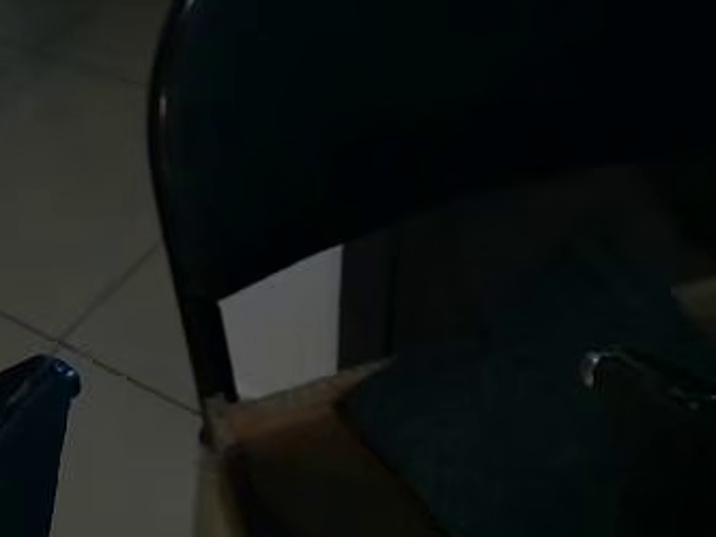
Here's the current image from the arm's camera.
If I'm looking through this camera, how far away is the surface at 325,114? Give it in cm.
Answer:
About 42.9 centimetres
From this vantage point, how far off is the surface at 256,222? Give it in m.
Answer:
About 0.429 metres
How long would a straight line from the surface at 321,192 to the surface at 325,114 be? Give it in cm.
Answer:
About 3.9 centimetres
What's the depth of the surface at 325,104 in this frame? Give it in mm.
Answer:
About 427 millimetres
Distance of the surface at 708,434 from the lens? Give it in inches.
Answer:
About 3.4 inches
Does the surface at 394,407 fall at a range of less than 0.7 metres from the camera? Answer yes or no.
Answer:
Yes
